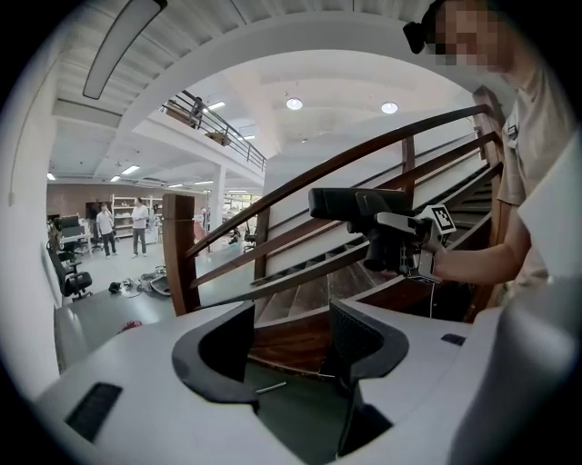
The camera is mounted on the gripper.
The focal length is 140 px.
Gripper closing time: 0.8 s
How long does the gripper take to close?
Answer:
0.8 seconds
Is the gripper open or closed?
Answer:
The gripper is open.
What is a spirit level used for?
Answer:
It is used to check whether a surface is level or upright.
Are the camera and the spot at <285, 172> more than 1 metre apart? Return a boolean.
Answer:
true
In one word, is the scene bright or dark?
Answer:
Bright
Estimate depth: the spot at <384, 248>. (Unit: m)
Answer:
0.23 metres
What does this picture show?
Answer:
A wide-angle view from a gripper shows a wooden staircase in a bright indoor workspace, with a person at the right holding a dark device and other people standing in the background.
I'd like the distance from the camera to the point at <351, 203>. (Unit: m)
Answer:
0.26 metres
